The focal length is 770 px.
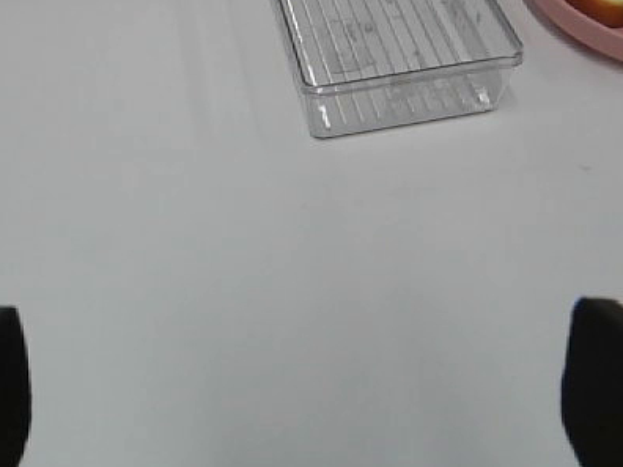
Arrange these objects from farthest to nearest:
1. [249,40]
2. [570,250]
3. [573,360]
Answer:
[249,40] → [570,250] → [573,360]

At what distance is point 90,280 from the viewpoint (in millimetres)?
415

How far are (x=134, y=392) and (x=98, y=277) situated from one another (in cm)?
7.0

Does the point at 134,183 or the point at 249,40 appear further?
the point at 249,40

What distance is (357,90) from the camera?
440 mm

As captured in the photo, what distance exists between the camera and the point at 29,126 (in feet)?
1.566

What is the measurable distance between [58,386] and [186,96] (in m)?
0.200

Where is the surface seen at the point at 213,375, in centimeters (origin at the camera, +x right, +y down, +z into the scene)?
(-4.8, 6.8, 38.5)

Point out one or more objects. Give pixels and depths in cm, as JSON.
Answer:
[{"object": "box", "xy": [384, 7], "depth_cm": 54.5}]

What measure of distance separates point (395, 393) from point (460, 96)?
0.632 ft

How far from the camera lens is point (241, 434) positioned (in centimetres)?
36.8

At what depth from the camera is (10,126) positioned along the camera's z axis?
1.565 feet

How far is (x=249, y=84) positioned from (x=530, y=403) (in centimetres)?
25.8

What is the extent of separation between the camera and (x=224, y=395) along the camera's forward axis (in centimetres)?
37.9

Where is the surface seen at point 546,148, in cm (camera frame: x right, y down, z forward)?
(14.2, -5.1, 46.9)

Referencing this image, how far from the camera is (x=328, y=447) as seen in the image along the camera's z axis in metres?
0.365

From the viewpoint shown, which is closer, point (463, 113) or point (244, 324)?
point (244, 324)

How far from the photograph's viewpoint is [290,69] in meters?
0.508
